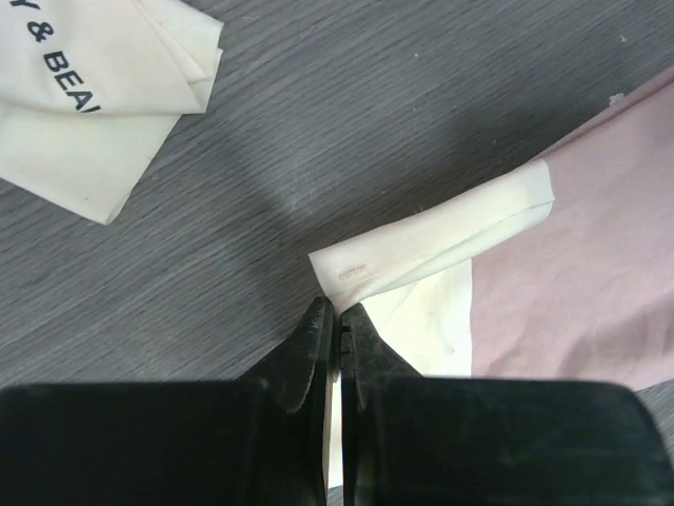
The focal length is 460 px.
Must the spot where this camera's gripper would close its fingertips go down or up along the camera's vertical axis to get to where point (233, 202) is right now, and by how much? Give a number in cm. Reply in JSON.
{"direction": "up", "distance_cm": 3.8}

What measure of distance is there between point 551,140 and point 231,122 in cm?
13.7

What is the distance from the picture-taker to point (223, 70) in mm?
168

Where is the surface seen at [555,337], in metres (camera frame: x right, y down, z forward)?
(0.100, 0.039, 0.206)

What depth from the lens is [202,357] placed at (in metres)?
0.18

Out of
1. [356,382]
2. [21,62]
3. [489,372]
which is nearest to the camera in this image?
[356,382]

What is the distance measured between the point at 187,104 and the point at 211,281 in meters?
0.07

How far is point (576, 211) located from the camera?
7.70 inches

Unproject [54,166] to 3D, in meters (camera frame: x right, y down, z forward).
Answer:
(-0.097, -0.030, 0.156)

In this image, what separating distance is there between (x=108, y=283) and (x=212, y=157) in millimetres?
60

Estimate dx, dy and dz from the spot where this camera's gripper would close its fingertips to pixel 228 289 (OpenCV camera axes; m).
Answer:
(-0.042, -0.005, 0.030)

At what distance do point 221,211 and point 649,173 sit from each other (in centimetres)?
18.5

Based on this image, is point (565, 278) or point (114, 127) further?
point (565, 278)

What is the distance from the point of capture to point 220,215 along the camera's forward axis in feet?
0.57

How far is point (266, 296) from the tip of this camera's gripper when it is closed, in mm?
43

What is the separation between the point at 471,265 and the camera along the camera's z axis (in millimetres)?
190

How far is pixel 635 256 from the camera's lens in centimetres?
20.7

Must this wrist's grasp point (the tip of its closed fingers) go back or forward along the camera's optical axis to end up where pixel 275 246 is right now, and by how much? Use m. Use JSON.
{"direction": "forward", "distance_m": 0.031}

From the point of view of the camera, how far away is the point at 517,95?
0.19 m

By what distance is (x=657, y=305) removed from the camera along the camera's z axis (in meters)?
0.21

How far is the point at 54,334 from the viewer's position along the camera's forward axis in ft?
0.55

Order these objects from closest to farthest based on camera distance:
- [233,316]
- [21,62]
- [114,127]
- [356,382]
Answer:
1. [356,382]
2. [21,62]
3. [114,127]
4. [233,316]

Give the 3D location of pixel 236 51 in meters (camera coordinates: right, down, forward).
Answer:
(-0.037, -0.075, 0.168)

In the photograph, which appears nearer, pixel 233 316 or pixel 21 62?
pixel 21 62

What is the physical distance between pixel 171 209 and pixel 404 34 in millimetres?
114

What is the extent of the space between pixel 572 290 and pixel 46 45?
0.725 ft

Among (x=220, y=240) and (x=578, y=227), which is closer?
(x=220, y=240)
